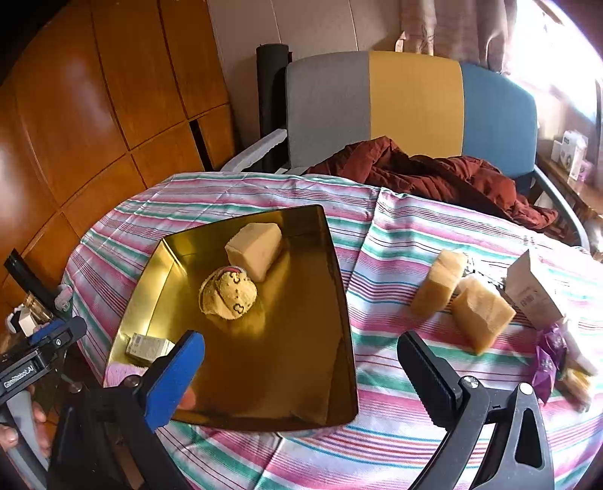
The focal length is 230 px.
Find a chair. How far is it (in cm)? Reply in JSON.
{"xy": [415, 106], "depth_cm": 65.1}
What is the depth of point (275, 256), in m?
0.329
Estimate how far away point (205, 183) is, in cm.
59.8
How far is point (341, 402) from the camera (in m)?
0.192
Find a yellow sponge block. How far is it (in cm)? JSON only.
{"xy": [256, 249], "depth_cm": 29.1}
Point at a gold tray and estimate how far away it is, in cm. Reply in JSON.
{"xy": [294, 377], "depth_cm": 21.7}
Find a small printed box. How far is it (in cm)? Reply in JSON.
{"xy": [149, 349], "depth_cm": 21.6}
